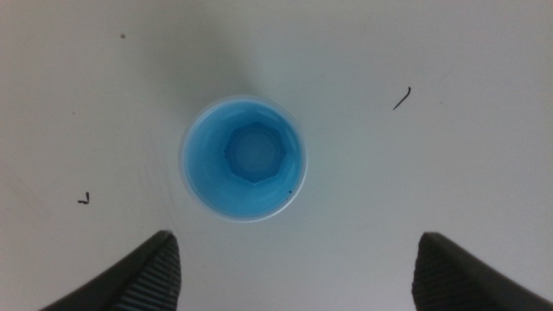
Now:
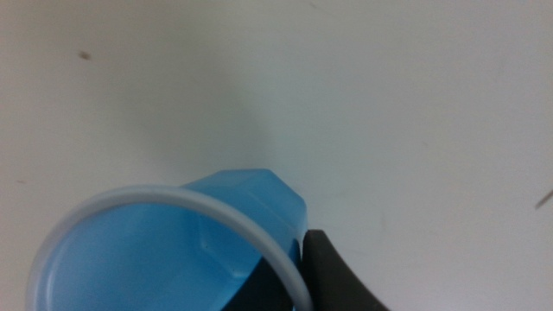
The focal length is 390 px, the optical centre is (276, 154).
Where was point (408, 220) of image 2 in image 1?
[317, 120]
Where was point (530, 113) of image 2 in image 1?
[386, 44]
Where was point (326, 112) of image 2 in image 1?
[258, 52]
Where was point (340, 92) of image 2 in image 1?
[267, 38]
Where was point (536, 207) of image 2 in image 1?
[398, 105]
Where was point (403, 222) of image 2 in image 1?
[314, 121]
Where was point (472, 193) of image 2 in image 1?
[356, 98]
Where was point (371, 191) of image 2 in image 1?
[292, 102]
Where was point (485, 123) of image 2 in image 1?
[359, 53]
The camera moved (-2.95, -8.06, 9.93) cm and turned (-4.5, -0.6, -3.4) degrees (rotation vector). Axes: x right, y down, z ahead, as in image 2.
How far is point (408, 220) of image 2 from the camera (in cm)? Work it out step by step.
Same point in image 1: (317, 120)
Lens distortion: small
Without the rotation = (317, 120) rotated by (4.5, 0.6, 3.4) degrees = (324, 91)
Parallax in y = 91 − 220 = -129 px
Pixels from centre = 91 − 154 = -63 px
Depth = (focal length × move down − pixels from centre × move ahead) / parallax = (390 × (-8.06) − (-63) × 9.93) / (-129) = (-3143.4 − (-625.59)) / (-129) = -2517.81 / (-129) = 19.5 cm
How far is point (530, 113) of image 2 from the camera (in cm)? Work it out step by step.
Same point in image 1: (386, 44)
Lens distortion: small
Without the rotation = (386, 44) rotated by (4.5, 0.6, 3.4) degrees = (401, 17)
Parallax in x = 401 − 530 = -129 px
Pixels from centre = 401 − 276 = 125 px
Depth = (focal length × move right − pixels from centre × move ahead) / parallax = (390 × (-2.95) − 125 × 9.93) / (-129) = (-1150.5 − 1241.25) / (-129) = -2391.75 / (-129) = 18.5 cm
